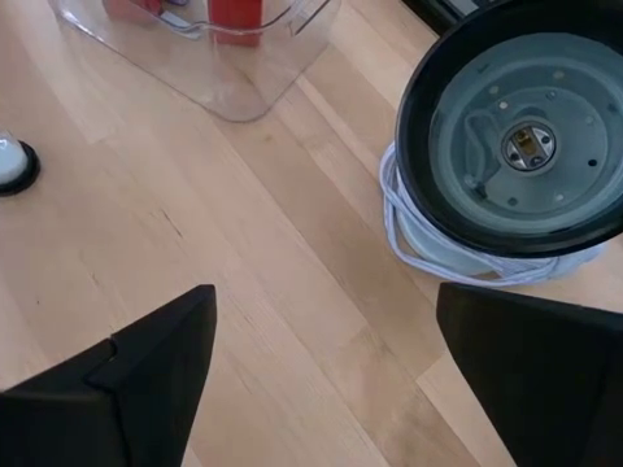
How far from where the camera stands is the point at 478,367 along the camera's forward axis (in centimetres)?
9.0

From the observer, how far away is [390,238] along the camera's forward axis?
32.2 cm

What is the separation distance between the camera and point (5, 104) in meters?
0.33

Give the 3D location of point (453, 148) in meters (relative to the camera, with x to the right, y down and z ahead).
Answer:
(0.093, -0.056, 0.279)

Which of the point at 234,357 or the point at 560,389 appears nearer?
the point at 560,389

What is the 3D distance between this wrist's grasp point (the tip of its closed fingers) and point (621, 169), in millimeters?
160

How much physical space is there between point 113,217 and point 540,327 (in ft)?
0.97

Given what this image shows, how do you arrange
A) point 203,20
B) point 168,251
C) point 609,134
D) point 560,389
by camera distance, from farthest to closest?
point 203,20, point 168,251, point 609,134, point 560,389

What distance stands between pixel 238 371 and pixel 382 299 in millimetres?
113

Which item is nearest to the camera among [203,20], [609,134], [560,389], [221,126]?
[560,389]

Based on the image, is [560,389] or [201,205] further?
[201,205]

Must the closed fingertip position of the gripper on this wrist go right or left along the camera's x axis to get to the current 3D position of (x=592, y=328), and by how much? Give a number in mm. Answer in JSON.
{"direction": "right", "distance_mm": 39}

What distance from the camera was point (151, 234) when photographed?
0.30m

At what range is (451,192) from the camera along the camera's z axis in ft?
0.80

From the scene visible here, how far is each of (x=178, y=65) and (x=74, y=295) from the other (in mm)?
212

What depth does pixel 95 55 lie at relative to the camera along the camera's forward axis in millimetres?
357

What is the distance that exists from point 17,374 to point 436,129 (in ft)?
0.98

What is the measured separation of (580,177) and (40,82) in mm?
398

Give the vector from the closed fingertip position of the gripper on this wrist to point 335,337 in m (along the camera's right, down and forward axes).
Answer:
(0.010, 0.054, 0.183)

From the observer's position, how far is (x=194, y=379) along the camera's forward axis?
0.09m

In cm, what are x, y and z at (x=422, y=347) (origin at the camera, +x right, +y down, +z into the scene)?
(7.8, 8.0, 29.8)

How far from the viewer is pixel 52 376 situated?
60 millimetres

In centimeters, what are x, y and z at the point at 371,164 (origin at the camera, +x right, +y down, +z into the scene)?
(5.0, -5.7, 35.1)

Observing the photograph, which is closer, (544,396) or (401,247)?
(544,396)

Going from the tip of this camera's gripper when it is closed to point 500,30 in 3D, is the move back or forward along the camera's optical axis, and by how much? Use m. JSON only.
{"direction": "forward", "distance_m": 0.088}

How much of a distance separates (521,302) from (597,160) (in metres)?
0.18

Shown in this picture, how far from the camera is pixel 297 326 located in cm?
29.2
